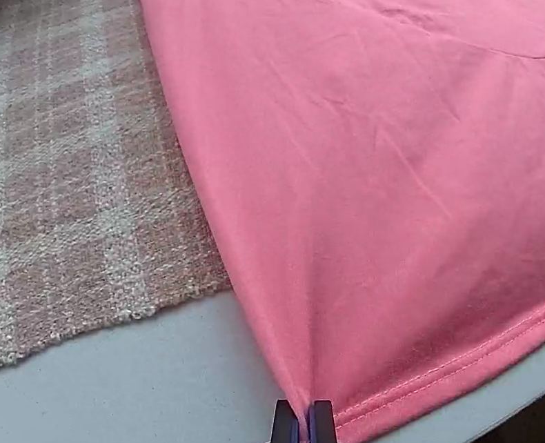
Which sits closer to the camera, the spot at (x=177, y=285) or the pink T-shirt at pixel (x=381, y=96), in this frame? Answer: the spot at (x=177, y=285)
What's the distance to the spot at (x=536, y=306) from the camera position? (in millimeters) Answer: approx. 169 mm
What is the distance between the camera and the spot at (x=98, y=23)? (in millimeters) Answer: approx. 226 mm
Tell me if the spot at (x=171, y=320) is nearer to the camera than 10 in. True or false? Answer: true
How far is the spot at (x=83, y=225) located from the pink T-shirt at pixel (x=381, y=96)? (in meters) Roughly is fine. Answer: approx. 0.15 m
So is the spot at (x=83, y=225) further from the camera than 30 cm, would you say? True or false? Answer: false
